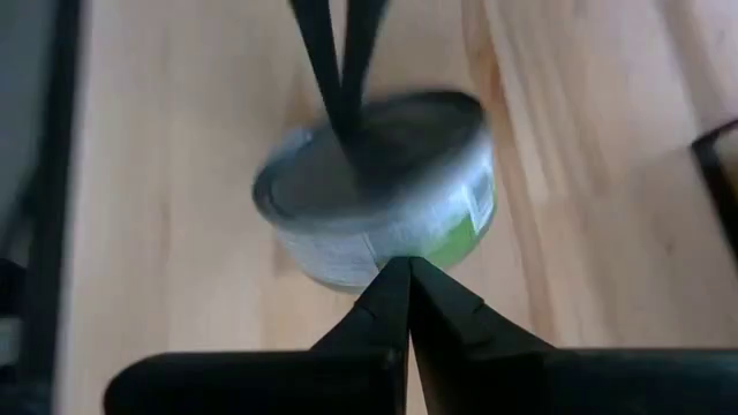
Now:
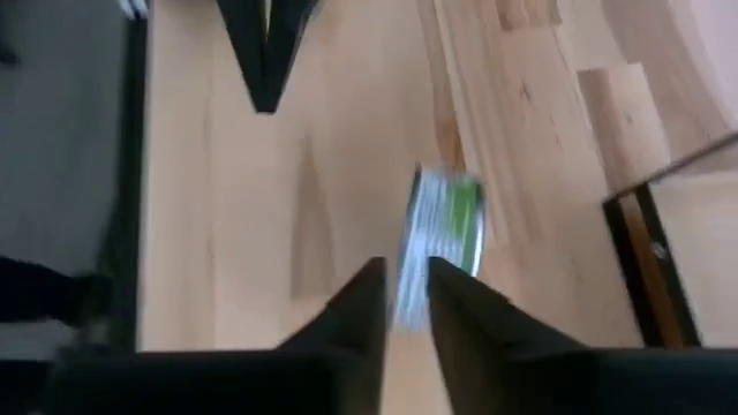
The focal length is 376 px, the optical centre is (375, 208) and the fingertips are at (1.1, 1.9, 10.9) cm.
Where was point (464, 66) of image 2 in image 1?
out of view
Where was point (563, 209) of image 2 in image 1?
[639, 151]
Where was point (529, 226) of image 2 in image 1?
[595, 174]
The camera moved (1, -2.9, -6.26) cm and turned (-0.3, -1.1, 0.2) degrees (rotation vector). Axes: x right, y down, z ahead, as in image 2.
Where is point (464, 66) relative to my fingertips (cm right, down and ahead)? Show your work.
In image 1: out of view, so can't triangulate
Depth ≈ 26.9 cm
Right of the camera = (x - centre x) × depth / focal length = (464 - 375) × 26.9 / 376 = 6.4 cm
Down from the camera = (y - centre y) × depth / focal length = (66 - 208) × 26.9 / 376 = -10.2 cm
Offset = (right, down, depth) - fingertips = (6.4, -10.2, 26.9) - (1.1, 1.9, 10.9) = (5.3, -12.1, 16.0) cm
Between the fingers? no
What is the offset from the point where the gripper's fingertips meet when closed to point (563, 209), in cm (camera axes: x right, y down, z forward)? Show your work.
In image 1: (639, 151)
Lens distortion: small
Corrected for the turn = (639, 151) rotated by (0.3, 1.1, -0.2) degrees = (650, 147)
Parallax in x = 650 - 563 = 87 px
Pixels from centre = 650 - 375 = 275 px
Depth = (focal length × move right - pixels from centre × move ahead) / parallax = (376 × 1 - 275 × (-6.26)) / 87 = (376 - (-1721.5)) / 87 = 2097.5 / 87 = 24.1 cm
Right of the camera = (x - centre x) × depth / focal length = (563 - 375) × 24.1 / 376 = 12.1 cm
Down from the camera = (y - centre y) × depth / focal length = (209 - 208) × 24.1 / 376 = 0.1 cm
Offset = (right, down, depth) - fingertips = (12.1, 0.1, 24.1) - (1.1, 1.9, 10.9) = (11.0, -1.8, 13.2) cm
Between the fingers? no
